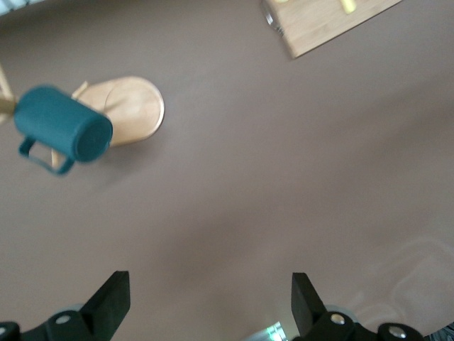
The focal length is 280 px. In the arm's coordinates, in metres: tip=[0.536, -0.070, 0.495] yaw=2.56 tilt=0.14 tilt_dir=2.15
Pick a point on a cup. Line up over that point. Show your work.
Cup: at (64, 131)
Spot straight below the gripper: (197, 170)
Gap right in the image ≈ -0.180 m
Gap up in the image ≈ 0.094 m
Image right, in the arm's axes = (cos(yaw), sin(yaw)) = (cos(2.56), sin(2.56)) = (-0.836, 0.549)
Image up, in the arm's axes = (-sin(yaw), cos(yaw)) = (-0.549, -0.836)
Move = gap right × image right + gap up × image up = -0.180 × (-0.836, 0.549) + 0.094 × (-0.549, -0.836) = (0.099, -0.177) m
New position = tip + move = (0.536, -0.070) + (0.099, -0.177) = (0.635, -0.247) m
Length of the move = √(0.099² + (-0.177)²) = 0.203 m
Lined up to begin with (within 0.02 m)? 0.203 ≥ 0.02, so no
